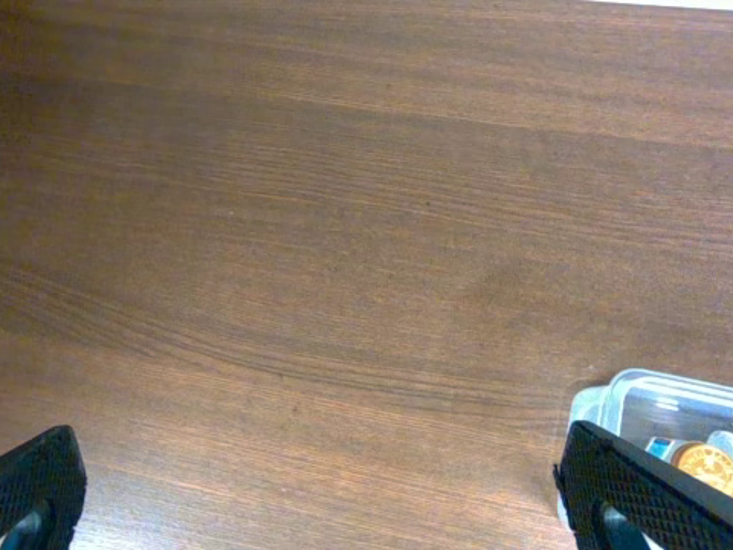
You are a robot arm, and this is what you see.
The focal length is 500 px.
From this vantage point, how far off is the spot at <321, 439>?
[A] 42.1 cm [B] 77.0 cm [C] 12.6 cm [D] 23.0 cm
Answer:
A
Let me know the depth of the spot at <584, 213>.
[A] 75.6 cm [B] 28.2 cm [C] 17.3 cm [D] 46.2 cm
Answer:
D
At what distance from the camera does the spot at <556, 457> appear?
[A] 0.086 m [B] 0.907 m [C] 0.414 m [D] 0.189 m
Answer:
C
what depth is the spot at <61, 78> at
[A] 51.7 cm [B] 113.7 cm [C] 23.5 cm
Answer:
A
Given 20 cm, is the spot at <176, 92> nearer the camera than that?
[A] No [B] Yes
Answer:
A
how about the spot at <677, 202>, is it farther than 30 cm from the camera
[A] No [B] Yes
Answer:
B
